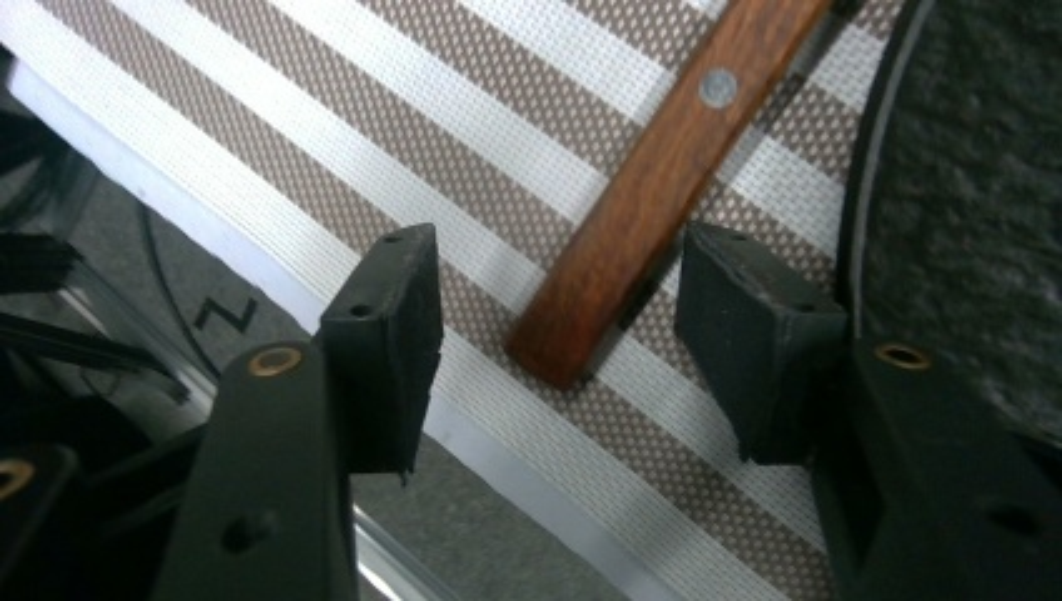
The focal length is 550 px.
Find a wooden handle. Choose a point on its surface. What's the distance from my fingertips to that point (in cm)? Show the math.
Where the fingertips would meet: at (555, 277), depth ≈ 10.8 cm
Wooden handle: at (622, 241), depth ≈ 10.2 cm
Ahead = object depth − fingertip depth = 10.2 − 10.8 = -0.6 cm
Right of the fingertips ≈ 1.2 cm
Down from the fingertips ≈ -0.6 cm
Total distance = √(ahead² + right² + down²) = √((-0.6)² + 1.2² + (-0.6)²) = 1.5 cm
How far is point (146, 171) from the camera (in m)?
0.14
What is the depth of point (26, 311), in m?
1.09
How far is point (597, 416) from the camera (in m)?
0.11
